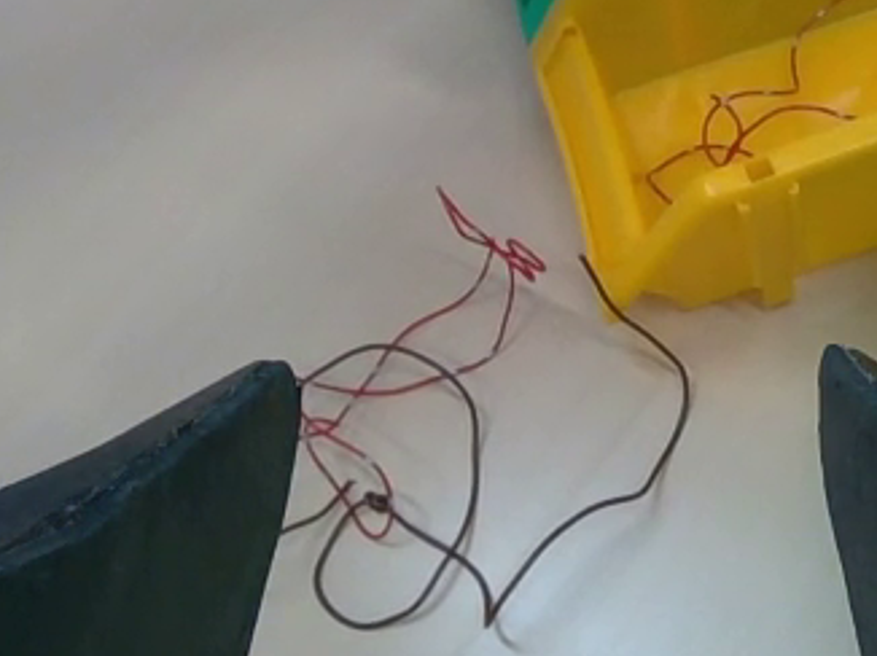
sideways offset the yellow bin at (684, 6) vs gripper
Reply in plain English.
Lining my fingers up with the yellow bin takes a sideways move of 4.0 centimeters to the right.
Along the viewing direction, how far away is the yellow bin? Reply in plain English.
Looking through the camera, the yellow bin is about 38.4 centimeters away.
